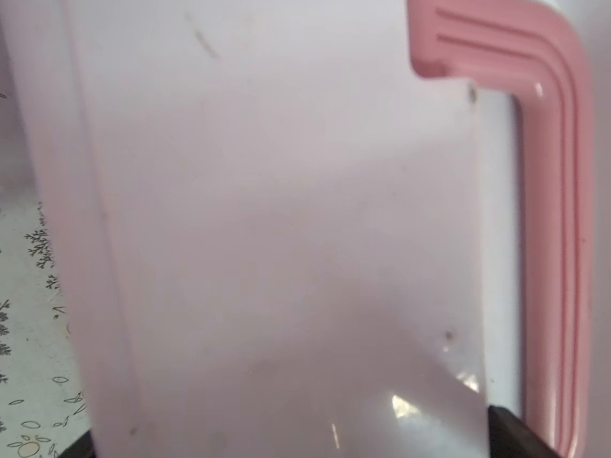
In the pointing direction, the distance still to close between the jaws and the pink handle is 2.1cm.
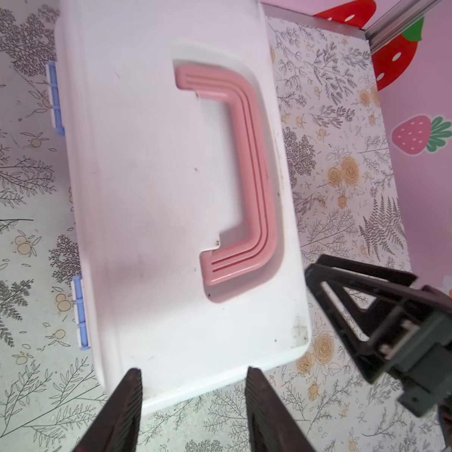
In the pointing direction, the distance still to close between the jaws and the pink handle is 12.0cm.
